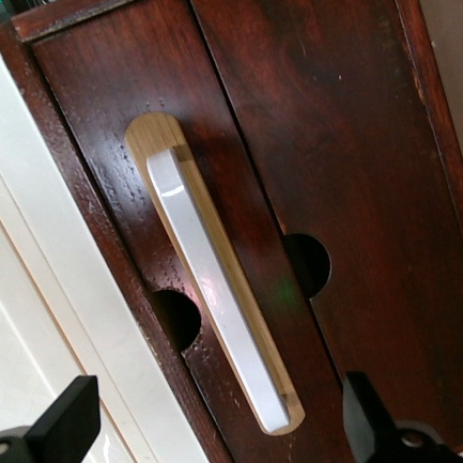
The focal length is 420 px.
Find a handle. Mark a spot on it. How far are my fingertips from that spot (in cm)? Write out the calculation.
Where the fingertips would meet: pixel (218, 359), depth ≈ 16.3 cm
Handle: pixel (213, 283), depth ≈ 20.3 cm
Forward = object depth - fingertip depth = 20.3 - 16.3 = 4.0 cm
Right of the fingertips ≈ -0.5 cm
Down from the fingertips ≈ -2.4 cm
Straight-line distance = √(forward² + right² + down²) = √(4.0² + (-0.5)² + (-2.4)²) = 4.7 cm
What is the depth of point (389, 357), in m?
0.26
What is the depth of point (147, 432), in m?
0.26
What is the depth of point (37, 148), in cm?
21.4
